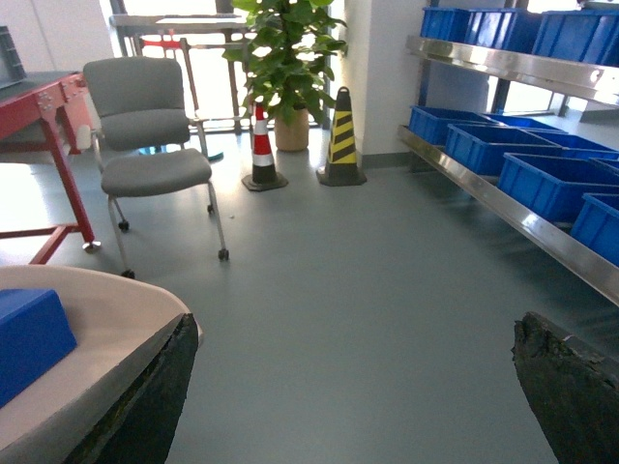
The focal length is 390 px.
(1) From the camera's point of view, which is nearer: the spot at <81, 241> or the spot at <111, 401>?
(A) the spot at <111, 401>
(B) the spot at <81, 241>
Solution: (A)
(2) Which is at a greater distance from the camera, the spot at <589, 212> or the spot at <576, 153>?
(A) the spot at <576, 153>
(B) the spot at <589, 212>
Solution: (A)
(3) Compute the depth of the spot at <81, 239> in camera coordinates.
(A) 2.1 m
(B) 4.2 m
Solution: (A)
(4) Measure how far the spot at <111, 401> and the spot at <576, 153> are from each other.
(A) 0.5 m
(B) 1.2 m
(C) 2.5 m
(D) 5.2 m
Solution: (C)
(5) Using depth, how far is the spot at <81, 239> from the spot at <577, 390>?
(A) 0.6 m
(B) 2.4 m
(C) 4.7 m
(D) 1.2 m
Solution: (B)
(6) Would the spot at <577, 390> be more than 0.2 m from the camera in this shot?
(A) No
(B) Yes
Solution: (A)
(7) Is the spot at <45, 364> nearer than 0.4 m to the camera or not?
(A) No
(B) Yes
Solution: (B)
